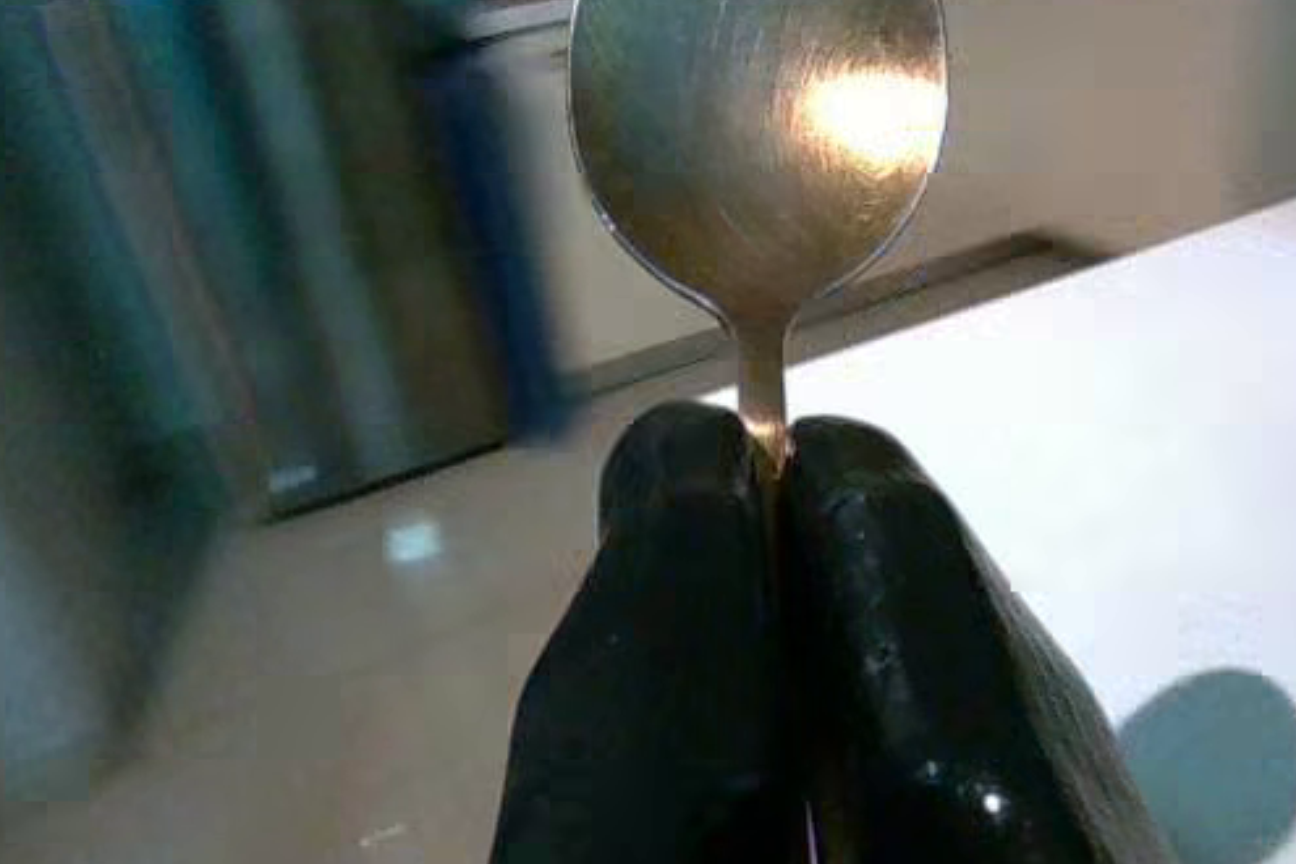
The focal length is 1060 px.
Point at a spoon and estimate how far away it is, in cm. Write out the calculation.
Position in the image: (760, 79)
Opposite edges: (575, 21), (917, 197)
Size in the image = √((917 − 575)² + (197 − 21)²) = 385 px
Physical size ≈ 4.1 cm
Distance from the camera = focal length × physical size / size in the image = 1060 × 4.1 / 385 = 11.3 cm
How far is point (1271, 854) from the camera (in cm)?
19.8
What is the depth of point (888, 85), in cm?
11.3
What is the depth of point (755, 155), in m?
0.111
